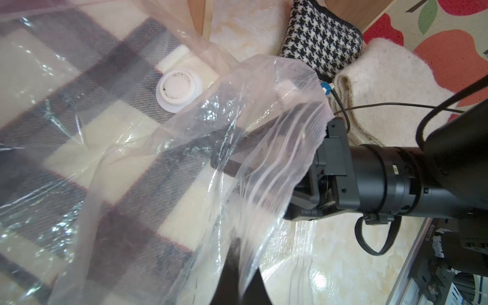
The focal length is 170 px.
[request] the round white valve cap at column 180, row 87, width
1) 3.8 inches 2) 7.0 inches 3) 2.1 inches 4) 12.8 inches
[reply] 3) 2.1 inches
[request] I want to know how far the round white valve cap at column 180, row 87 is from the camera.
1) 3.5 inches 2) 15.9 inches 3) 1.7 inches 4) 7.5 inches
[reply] 4) 7.5 inches
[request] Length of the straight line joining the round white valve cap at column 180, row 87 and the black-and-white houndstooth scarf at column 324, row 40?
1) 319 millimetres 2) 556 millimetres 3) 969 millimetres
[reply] 1) 319 millimetres
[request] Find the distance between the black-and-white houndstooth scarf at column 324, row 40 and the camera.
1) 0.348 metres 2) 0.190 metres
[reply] 1) 0.348 metres
